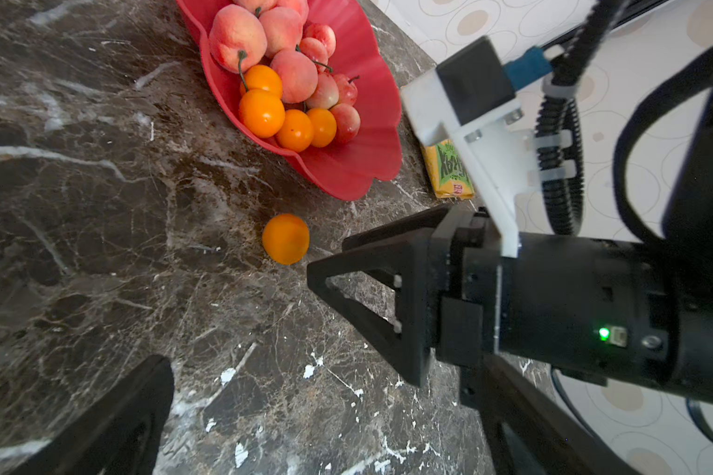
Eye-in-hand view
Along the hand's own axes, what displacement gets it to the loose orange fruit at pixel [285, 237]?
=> 25 mm left, then 31 mm down, then 114 mm forward
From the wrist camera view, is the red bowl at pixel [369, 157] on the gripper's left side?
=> no
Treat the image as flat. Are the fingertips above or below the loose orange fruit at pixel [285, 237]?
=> below
